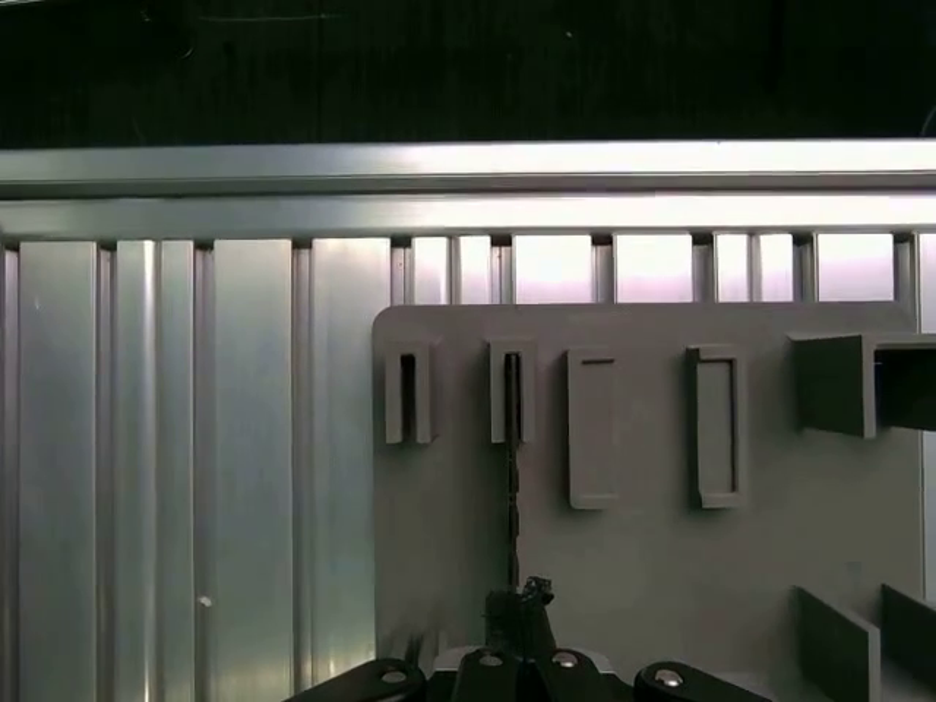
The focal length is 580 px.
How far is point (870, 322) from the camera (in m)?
0.221
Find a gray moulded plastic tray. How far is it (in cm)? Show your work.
Pixel: (720, 500)
Endpoints: (375, 502), (920, 502)
Size in pixels = 920 - 375 = 545 px
Real size ~ 21.0 cm
Depth = focal length * real size / size in pixels = 580 * 21.0 / 545 = 22.3 cm
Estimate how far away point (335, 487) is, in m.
0.226
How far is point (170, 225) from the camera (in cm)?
22.8
